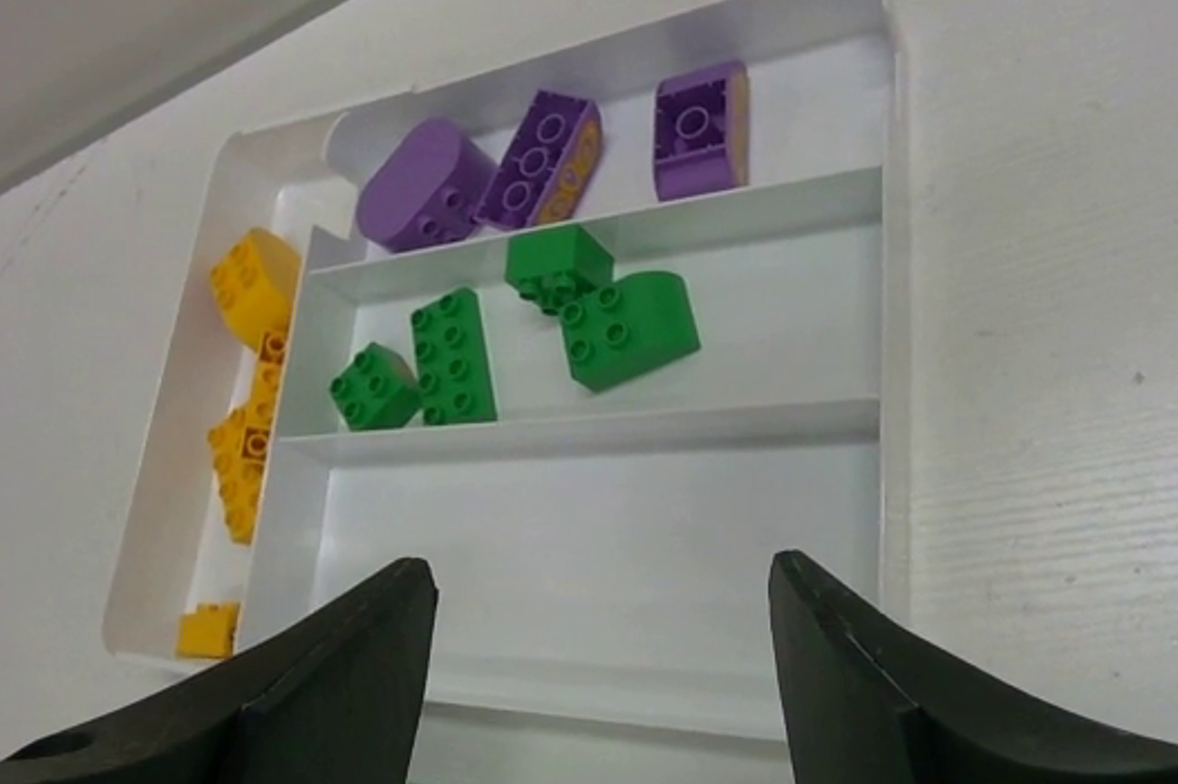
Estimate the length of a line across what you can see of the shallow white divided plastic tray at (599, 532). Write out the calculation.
Real size ≈ 26.6 cm
Edge pixels: (486, 704), (561, 52)
Size in pixels = √((561 - 486)² + (704 - 52)²) = 656 px
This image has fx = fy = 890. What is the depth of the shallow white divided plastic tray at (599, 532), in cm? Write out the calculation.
Depth = focal length × real size / size in pixels = 890 × 26.6 / 656 = 36.1 cm
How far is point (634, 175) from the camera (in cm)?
37.1
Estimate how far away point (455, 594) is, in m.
0.362
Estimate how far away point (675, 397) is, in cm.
33.6
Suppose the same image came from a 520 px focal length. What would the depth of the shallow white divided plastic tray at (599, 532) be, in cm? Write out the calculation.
Depth = focal length × real size / size in pixels = 520 × 26.6 / 656 = 21.1 cm
